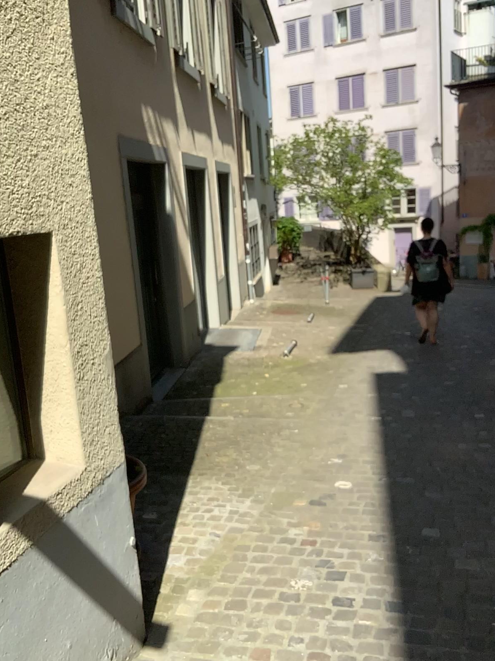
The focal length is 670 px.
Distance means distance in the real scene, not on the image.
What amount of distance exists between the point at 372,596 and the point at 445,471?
155cm

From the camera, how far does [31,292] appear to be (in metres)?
2.06

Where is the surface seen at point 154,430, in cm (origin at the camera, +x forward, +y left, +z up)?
(496, 69, -74)

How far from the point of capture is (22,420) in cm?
218

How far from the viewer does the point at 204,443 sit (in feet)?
16.3

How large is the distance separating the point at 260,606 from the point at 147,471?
1608 millimetres

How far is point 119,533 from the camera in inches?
92.9

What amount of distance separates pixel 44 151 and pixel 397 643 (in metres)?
2.04

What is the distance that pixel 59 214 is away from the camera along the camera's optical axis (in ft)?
6.63

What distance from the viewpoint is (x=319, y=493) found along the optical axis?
12.7 ft

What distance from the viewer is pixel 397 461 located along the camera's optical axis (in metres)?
4.32

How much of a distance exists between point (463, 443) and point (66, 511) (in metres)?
3.28

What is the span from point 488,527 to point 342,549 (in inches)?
30.1

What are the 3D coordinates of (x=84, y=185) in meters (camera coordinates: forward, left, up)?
(2.13, 0.51, 0.46)

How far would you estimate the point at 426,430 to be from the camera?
4.95 m

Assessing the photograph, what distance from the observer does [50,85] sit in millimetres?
1984

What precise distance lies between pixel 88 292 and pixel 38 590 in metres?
0.90

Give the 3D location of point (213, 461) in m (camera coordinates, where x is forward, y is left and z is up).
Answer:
(4.54, 0.23, -0.89)
